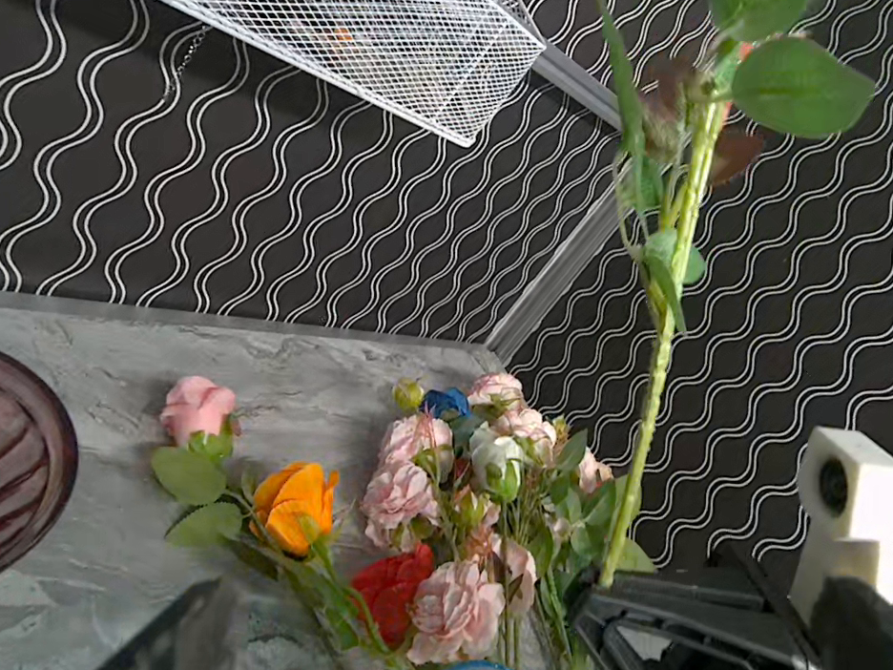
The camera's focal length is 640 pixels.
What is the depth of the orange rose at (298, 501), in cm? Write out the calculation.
Physical size ~ 6.1 cm
Edges: (273, 475), (328, 533)
Size in pixels = sqrt((328 - 273)**2 + (533 - 475)**2) = 80 px
Distance = focal length * physical size / size in pixels = 640 * 6.1 / 80 = 48.8 cm
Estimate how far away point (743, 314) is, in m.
0.859
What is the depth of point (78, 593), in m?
0.392
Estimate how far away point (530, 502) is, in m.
0.682
